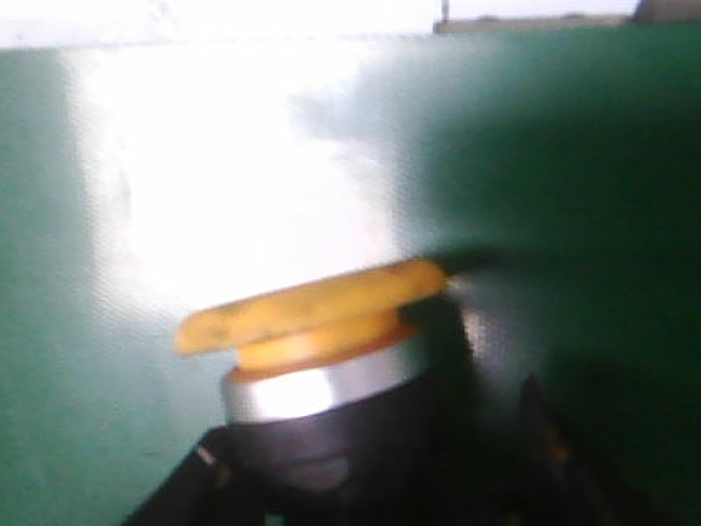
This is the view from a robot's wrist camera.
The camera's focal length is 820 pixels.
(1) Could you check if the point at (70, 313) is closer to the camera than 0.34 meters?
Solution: Yes
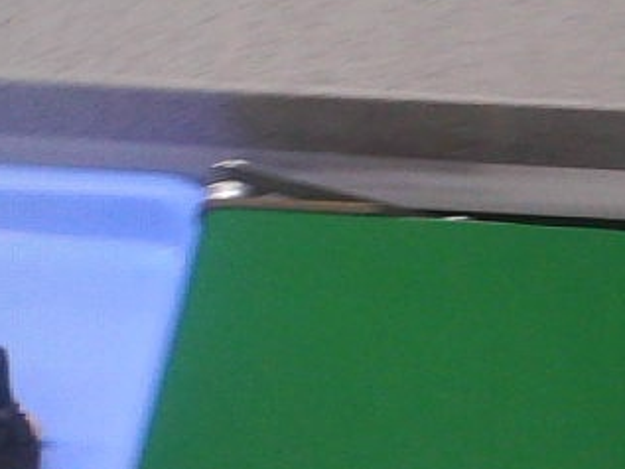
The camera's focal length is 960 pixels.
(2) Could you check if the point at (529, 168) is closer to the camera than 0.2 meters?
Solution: No
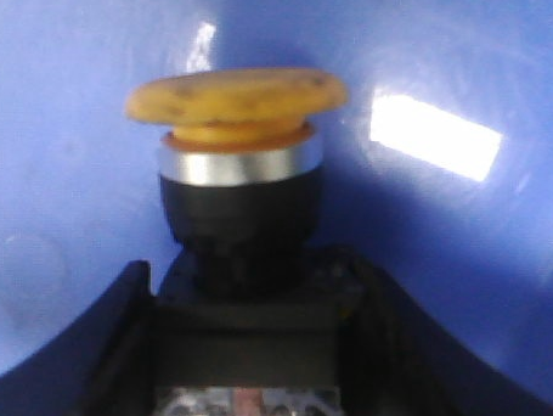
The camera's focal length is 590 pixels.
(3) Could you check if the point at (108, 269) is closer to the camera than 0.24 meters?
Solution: Yes
